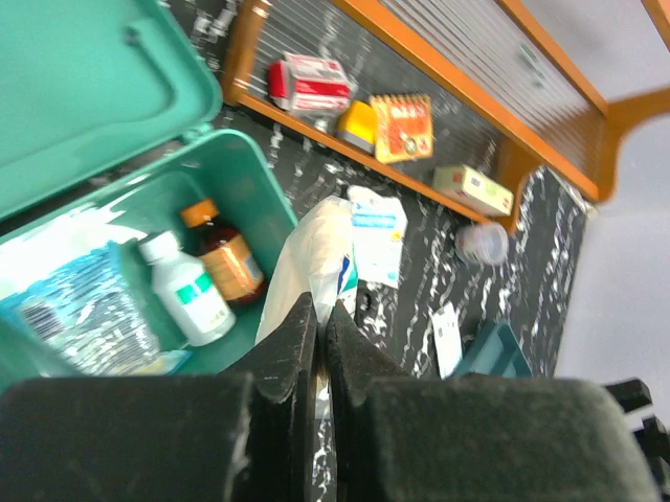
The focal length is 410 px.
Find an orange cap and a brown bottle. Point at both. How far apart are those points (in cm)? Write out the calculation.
Orange cap: at (199, 213), depth ≈ 35.1 cm
Brown bottle: at (224, 253), depth ≈ 35.5 cm
Difference across the image ≈ 4.0 cm
Depth difference = 35.5 − 35.1 = 0.4 cm
Distance = √(difference across the image² + depth difference²) = √(4.0² + 0.4²) = 4.0 cm
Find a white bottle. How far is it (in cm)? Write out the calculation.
Pixel: (186, 292)
Edge pixels: (153, 237), (216, 339)
Apparent size = √((216 − 153)² + (339 − 237)²) = 120 px
Physical size ≈ 9.9 cm
Depth = focal length × physical size / apparent size = 410 × 9.9 / 120 = 33.8 cm
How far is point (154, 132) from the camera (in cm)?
26.1
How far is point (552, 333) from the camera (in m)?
0.799
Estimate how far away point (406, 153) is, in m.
0.537
